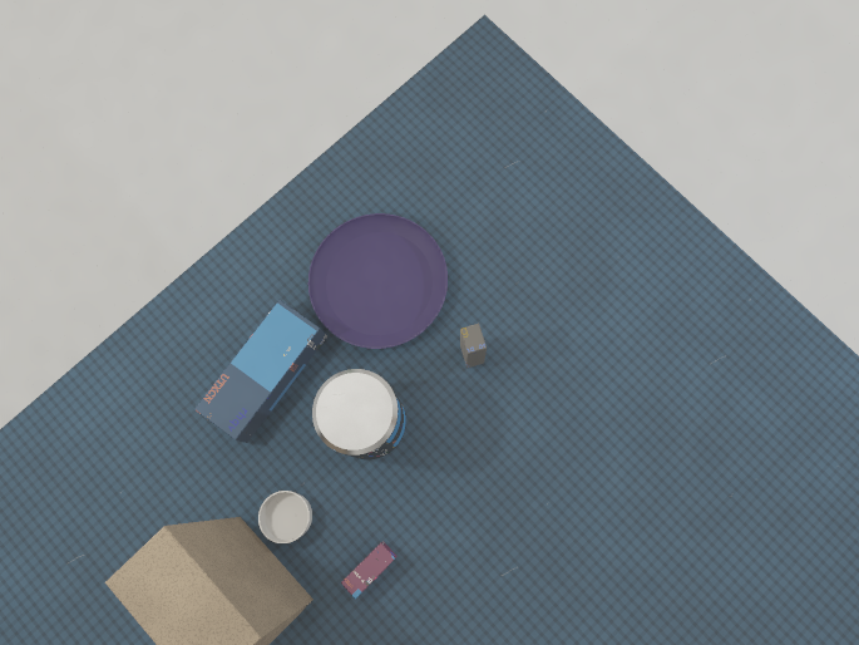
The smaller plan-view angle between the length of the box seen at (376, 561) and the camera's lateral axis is 44 deg.
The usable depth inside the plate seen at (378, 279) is 1.3 cm.
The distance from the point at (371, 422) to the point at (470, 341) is 11.5 cm.
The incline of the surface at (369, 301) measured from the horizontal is 0 deg.
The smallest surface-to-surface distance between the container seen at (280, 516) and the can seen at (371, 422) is 5.7 cm.
